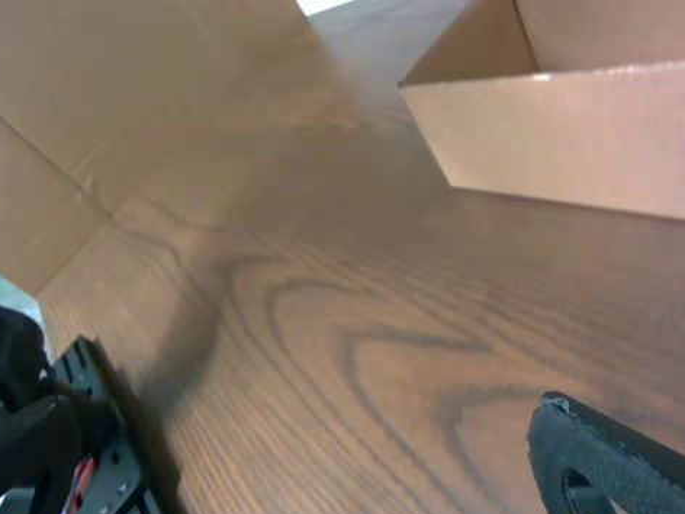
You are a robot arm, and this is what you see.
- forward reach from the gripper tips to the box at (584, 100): 0.173 metres
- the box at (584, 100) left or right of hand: right
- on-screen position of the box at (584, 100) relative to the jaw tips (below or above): above
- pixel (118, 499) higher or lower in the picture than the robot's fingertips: lower
